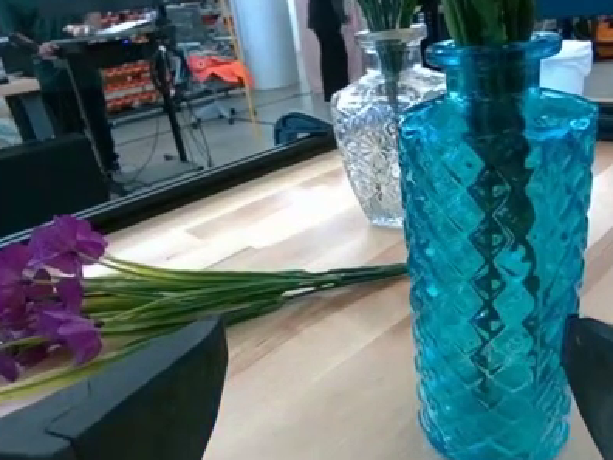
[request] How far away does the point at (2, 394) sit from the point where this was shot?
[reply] 0.23 m
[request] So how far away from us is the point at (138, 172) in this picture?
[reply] 3.41 m
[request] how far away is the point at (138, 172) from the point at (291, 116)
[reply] 3.05 m
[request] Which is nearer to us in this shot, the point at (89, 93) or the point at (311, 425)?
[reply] the point at (311, 425)
